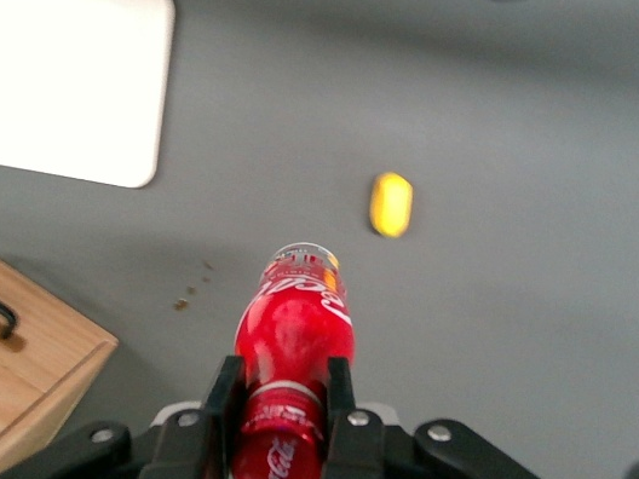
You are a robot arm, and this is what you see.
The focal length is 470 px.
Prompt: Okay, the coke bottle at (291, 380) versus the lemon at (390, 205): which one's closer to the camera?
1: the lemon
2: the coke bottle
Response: 2

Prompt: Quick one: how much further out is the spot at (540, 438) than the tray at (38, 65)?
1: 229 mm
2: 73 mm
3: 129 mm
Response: 3

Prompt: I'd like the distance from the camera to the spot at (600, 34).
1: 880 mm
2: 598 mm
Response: 2

